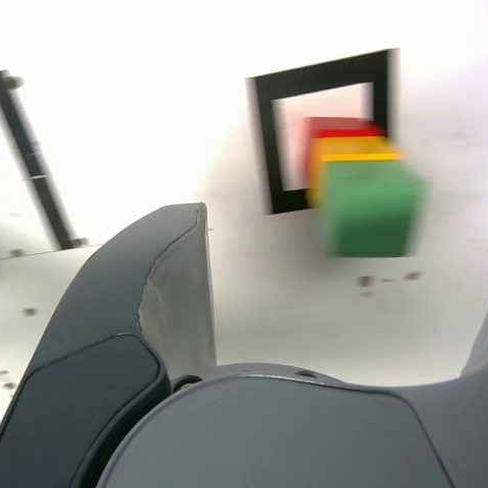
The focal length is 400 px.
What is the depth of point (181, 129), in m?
0.298
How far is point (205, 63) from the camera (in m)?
0.275
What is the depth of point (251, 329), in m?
0.384
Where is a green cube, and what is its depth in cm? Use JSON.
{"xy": [373, 197], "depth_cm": 18.5}
